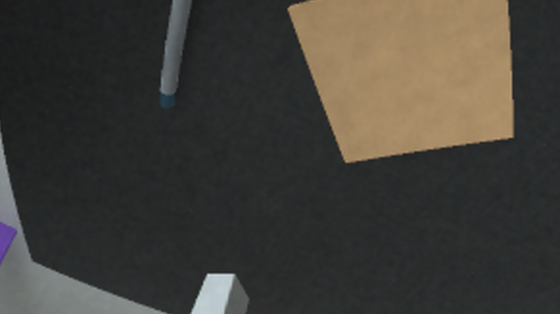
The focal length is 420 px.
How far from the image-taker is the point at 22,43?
0.212 m

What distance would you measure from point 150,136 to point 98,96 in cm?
4.0

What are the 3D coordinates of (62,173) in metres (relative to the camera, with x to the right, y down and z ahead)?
(-0.160, 0.006, 0.281)

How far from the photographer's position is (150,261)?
33.8cm

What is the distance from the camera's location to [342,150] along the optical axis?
218mm

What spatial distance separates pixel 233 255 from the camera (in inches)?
12.19

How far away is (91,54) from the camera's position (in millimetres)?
211

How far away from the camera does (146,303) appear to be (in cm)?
39.7

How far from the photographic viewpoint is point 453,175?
22.0cm

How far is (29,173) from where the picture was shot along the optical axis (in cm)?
28.8

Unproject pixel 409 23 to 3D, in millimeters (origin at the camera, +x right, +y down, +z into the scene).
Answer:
(51, -57, 165)

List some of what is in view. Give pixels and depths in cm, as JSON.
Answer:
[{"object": "tile", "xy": [413, 62], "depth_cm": 17.6}, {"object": "pen", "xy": [179, 22], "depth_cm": 18.1}]
